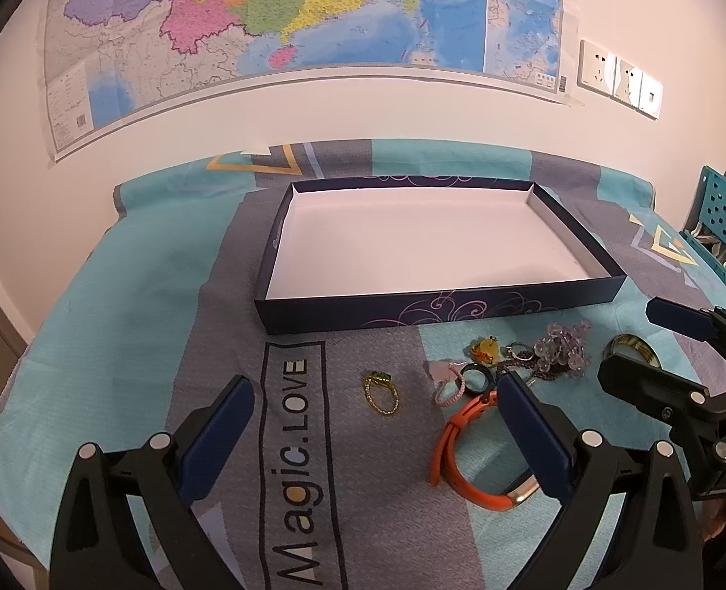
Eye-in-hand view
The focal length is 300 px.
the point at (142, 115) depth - 12.3 inches.
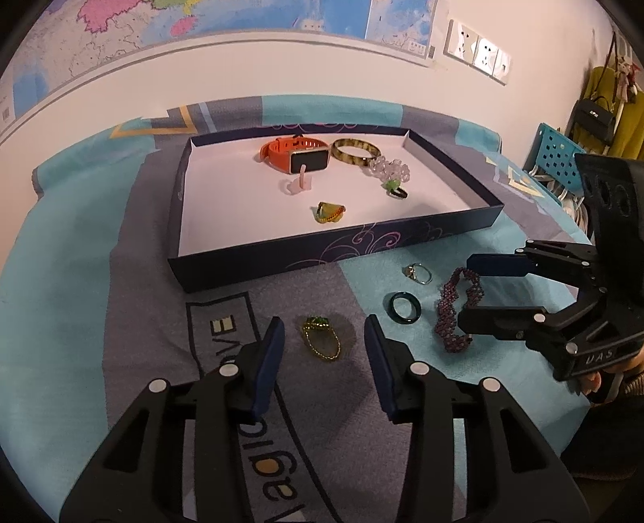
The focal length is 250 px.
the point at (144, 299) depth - 5.0 inches.
